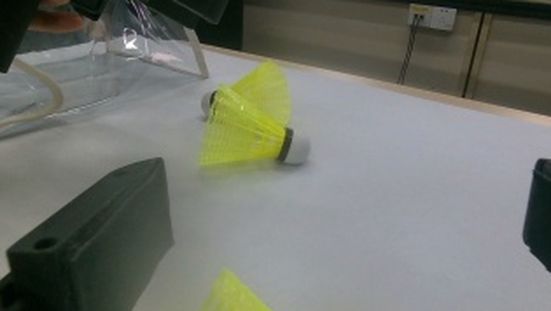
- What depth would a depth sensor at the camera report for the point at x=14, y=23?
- From where the picture was taken, the point at x=14, y=23 is about 23.4 centimeters away.
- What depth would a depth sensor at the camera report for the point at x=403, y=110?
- From where the picture was taken, the point at x=403, y=110 is about 40.2 centimeters away.
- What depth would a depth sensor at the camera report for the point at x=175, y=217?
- From where the picture was taken, the point at x=175, y=217 is about 23.9 centimeters away.
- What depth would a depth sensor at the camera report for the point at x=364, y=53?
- From where the picture was taken, the point at x=364, y=53 is about 159.2 centimeters away.
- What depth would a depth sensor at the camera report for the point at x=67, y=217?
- From where the picture was taken, the point at x=67, y=217 is about 6.4 centimeters away.
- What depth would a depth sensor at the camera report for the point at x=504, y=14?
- From where the picture was taken, the point at x=504, y=14 is about 125.9 centimeters away.
